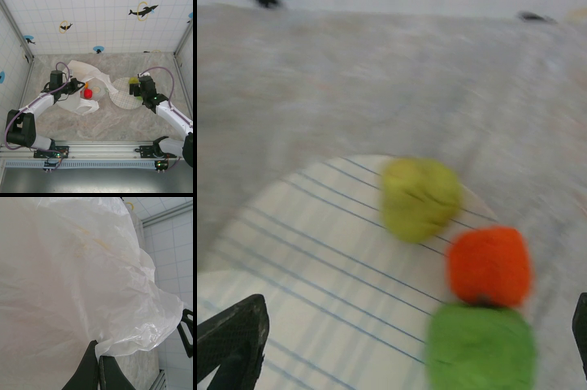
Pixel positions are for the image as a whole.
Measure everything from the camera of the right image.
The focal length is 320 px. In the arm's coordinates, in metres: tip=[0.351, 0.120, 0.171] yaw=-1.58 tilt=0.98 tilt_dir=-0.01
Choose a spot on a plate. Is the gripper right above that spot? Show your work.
Plate: at (315, 284)
Spot straight below the gripper: (420, 352)
Offset right in the image ≈ -0.082 m
Offset up in the image ≈ 0.048 m
Image right, in the arm's axes = (cos(yaw), sin(yaw)) = (cos(-1.58), sin(-1.58)) = (-0.009, -1.000)
Image up, in the arm's axes = (-sin(yaw), cos(yaw)) = (1.000, -0.009)
Move = offset right × image right + offset up × image up = -0.082 × (-0.009, -1.000) + 0.048 × (1.000, -0.009) = (0.049, 0.082) m
Goal = tip + move = (0.351, 0.120) + (0.049, 0.082) = (0.400, 0.202) m
Length of the move = √(0.049² + 0.082²) = 0.096 m
Lined up (within 0.02 m)? 0.096 ≥ 0.02, so no
